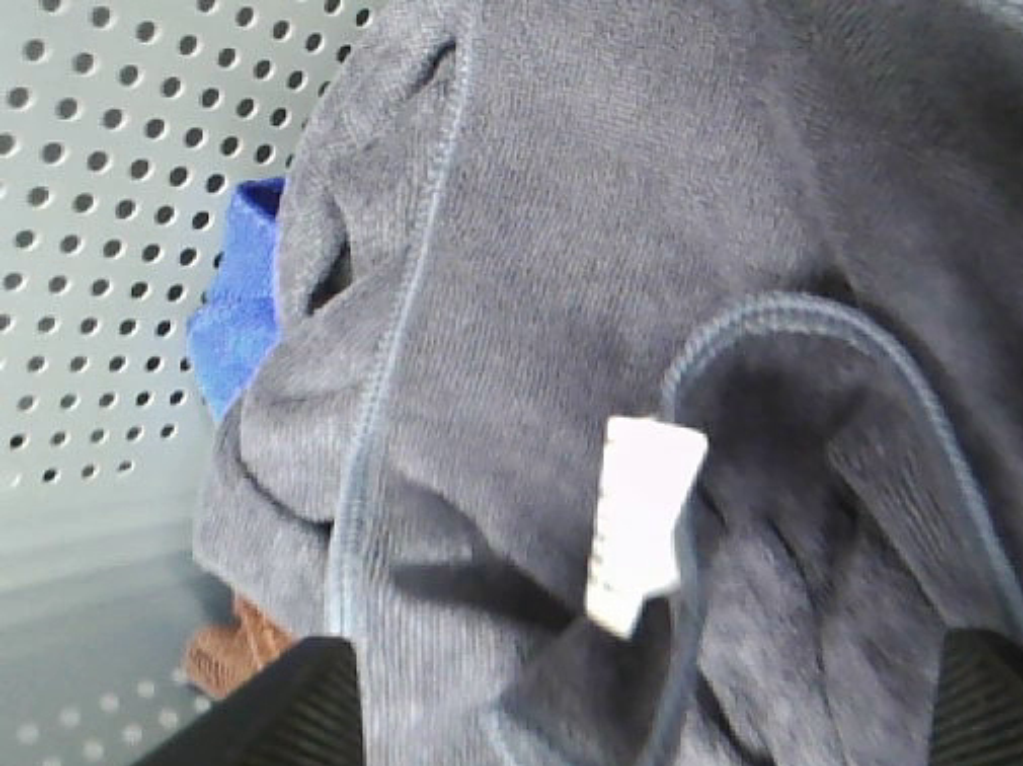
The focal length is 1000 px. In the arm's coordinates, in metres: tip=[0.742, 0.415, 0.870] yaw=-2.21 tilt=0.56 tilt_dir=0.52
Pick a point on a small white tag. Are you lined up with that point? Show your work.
Small white tag: at (641, 515)
Spot straight below the gripper: (821, 576)
Offset right in the image: about -0.008 m
Offset up in the image: about 0.020 m
Image right, in the arm's axes = (cos(yaw), sin(yaw)) = (cos(-2.21), sin(-2.21)) = (-0.597, -0.803)
Image up, in the arm's axes = (-sin(yaw), cos(yaw)) = (0.803, -0.597)
Move = offset right * image right + offset up * image up = -0.008 * (-0.597, -0.803) + 0.020 * (0.803, -0.597) = (0.021, -0.006) m
Target = tip + move = (0.742, 0.415) + (0.021, -0.006) = (0.763, 0.409) m
Distance to move = sqrt(0.021^2 + (-0.006)^2) = 0.022 m
Lined up (within 0.02 m)? 0.022 >= 0.02, so no
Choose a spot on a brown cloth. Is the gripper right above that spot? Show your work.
Brown cloth: at (235, 651)
Spot straight below the gripper: (821, 576)
Offset right in the image: about -0.139 m
Offset up in the image: about -0.037 m
Image right, in the arm's axes = (cos(yaw), sin(yaw)) = (cos(-2.21), sin(-2.21)) = (-0.597, -0.803)
Image up, in the arm's axes = (-sin(yaw), cos(yaw)) = (0.803, -0.597)
Move = offset right * image right + offset up * image up = -0.139 * (-0.597, -0.803) + (-0.037) * (0.803, -0.597) = (0.053, 0.134) m
Target = tip + move = (0.742, 0.415) + (0.053, 0.134) = (0.795, 0.549) m
Distance to move = sqrt(0.053^2 + 0.134^2) = 0.144 m
Lined up (within 0.02 m)? 0.144 >= 0.02, so no
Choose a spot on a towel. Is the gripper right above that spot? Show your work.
Towel: at (606, 266)
Spot straight below the gripper: (821, 576)
Offset right in the image: about -0.051 m
Offset up in the image: about 0.055 m
Image right, in the arm's axes = (cos(yaw), sin(yaw)) = (cos(-2.21), sin(-2.21)) = (-0.597, -0.803)
Image up, in the arm's axes = (-sin(yaw), cos(yaw)) = (0.803, -0.597)
Move = offset right * image right + offset up * image up = -0.051 * (-0.597, -0.803) + 0.055 * (0.803, -0.597) = (0.075, 0.008) m
Target = tip + move = (0.742, 0.415) + (0.075, 0.008) = (0.817, 0.423) m
Distance to move = sqrt(0.075^2 + 0.008^2) = 0.075 m
Lined up (within 0.02 m)? 0.075 >= 0.02, so no
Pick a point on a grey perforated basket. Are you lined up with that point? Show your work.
Grey perforated basket: at (122, 244)
Spot straight below the gripper: (821, 576)
Offset right in the image: about -0.172 m
Offset up in the image: about 0.058 m
Image right, in the arm's axes = (cos(yaw), sin(yaw)) = (cos(-2.21), sin(-2.21)) = (-0.597, -0.803)
Image up, in the arm's axes = (-sin(yaw), cos(yaw)) = (0.803, -0.597)
Move = offset right * image right + offset up * image up = -0.172 * (-0.597, -0.803) + 0.058 * (0.803, -0.597) = (0.149, 0.103) m
Target = tip + move = (0.742, 0.415) + (0.149, 0.103) = (0.891, 0.518) m
Distance to move = sqrt(0.149^2 + 0.103^2) = 0.181 m
Lined up (within 0.02 m)? 0.181 >= 0.02, so no
